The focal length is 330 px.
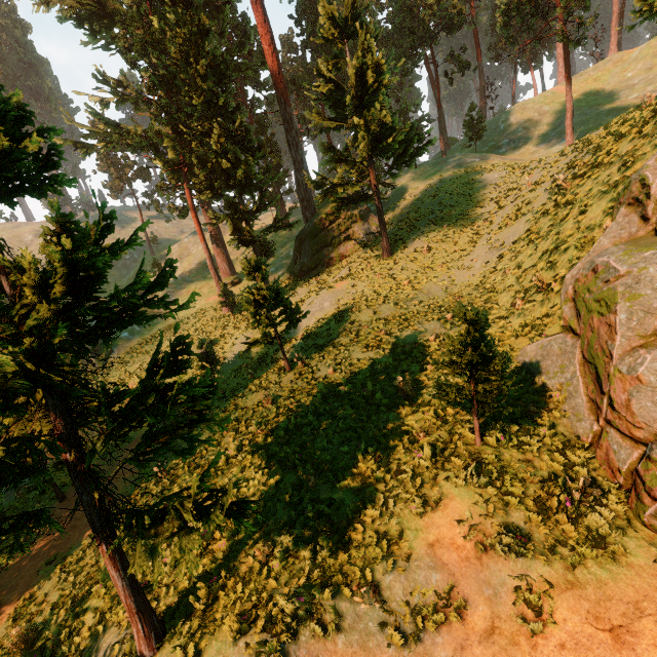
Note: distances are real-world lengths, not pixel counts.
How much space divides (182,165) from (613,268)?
107ft

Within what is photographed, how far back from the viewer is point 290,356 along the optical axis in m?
19.7

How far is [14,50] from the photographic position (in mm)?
69062

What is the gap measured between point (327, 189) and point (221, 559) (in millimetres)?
21521

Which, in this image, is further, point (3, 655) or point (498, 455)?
point (3, 655)

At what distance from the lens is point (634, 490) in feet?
21.1

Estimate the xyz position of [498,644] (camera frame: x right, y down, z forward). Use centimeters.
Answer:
(292, 542, 564)

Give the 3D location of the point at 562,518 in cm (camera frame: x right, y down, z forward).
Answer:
(463, 378, 652)

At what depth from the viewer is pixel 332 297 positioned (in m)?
23.2

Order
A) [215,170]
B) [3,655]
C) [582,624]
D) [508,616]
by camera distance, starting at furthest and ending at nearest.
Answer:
[215,170]
[3,655]
[508,616]
[582,624]

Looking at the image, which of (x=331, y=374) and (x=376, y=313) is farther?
(x=376, y=313)

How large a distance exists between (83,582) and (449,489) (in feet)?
39.2

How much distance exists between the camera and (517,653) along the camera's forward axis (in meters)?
5.48

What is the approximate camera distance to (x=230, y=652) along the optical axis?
645 cm

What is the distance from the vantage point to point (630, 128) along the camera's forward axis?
12992mm

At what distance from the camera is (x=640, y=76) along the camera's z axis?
40125mm

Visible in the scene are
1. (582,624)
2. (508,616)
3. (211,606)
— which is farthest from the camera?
(211,606)

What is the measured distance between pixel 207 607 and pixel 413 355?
32.5 feet

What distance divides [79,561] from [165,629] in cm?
752

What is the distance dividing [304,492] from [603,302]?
8.85m

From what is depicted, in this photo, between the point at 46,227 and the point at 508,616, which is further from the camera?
the point at 508,616

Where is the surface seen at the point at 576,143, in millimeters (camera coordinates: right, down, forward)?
(16945, -12665, 22453)

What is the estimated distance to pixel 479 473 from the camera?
7520mm
